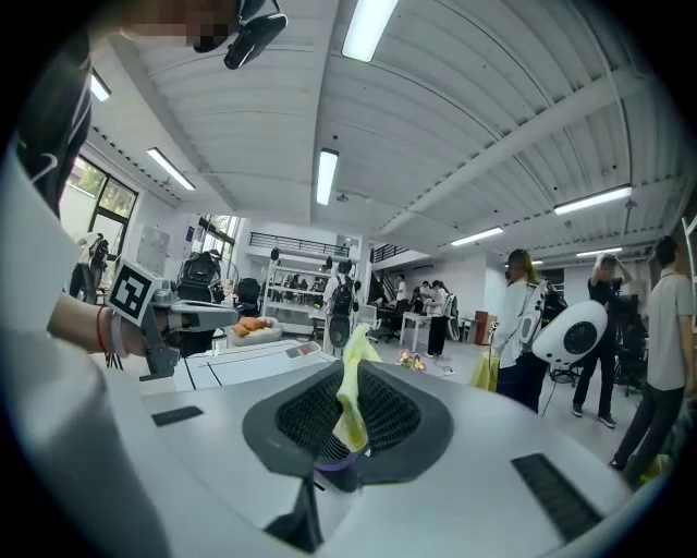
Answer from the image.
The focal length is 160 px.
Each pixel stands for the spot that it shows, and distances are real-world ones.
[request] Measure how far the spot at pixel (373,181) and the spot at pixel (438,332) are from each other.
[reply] 10.2 feet
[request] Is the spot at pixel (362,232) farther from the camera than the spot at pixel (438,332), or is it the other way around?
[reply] The spot at pixel (362,232)
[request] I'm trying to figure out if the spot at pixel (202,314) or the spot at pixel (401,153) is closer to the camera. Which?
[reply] The spot at pixel (202,314)
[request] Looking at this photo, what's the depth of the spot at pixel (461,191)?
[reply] 7.2 feet
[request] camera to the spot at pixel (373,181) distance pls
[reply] 8.0 feet
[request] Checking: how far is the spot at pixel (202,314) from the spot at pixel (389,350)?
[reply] 11.7 feet
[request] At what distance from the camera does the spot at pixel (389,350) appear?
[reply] 10.8 feet
